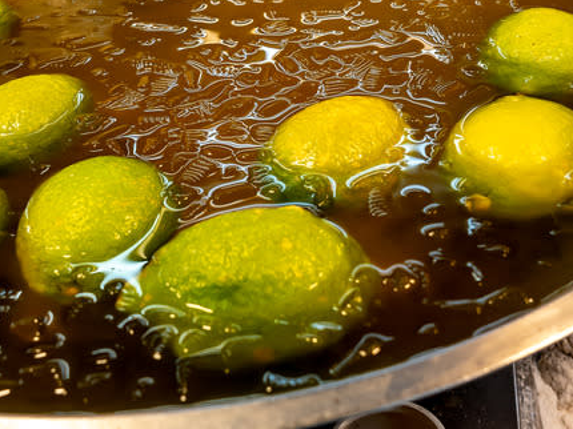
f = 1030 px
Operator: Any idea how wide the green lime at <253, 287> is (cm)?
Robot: 5 centimeters
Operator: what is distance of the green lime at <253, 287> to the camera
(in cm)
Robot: 32 centimeters
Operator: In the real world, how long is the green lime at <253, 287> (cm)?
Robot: 8 centimeters
